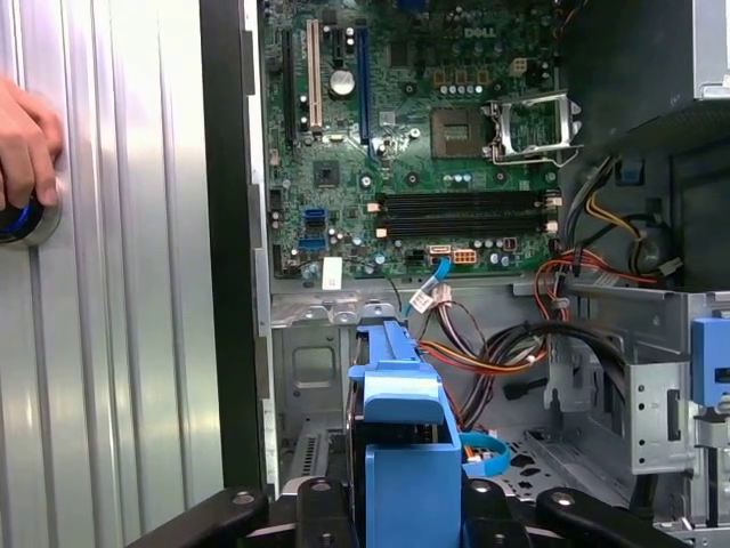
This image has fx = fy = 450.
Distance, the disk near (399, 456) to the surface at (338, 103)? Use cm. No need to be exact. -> 33 centimeters
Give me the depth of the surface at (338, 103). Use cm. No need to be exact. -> 37 centimeters
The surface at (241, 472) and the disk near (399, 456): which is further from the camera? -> The surface at (241, 472)
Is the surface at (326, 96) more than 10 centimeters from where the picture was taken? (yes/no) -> Yes
